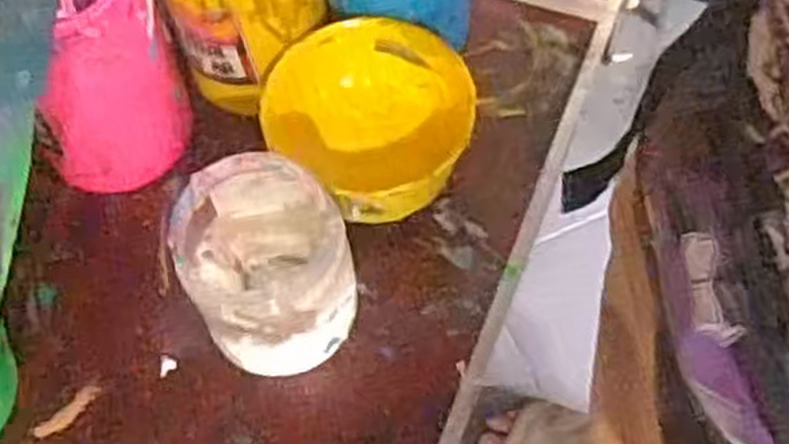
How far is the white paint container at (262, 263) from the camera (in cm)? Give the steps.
Edges: (262, 150), (262, 378)
Real span ≈ 11.6 cm
Span in the image = 378 - 150 = 228 px
Focal length ≈ 1000 px
Distance = focal length × real span / span in the image = 1000 × 11.6 / 228 = 50.9 cm
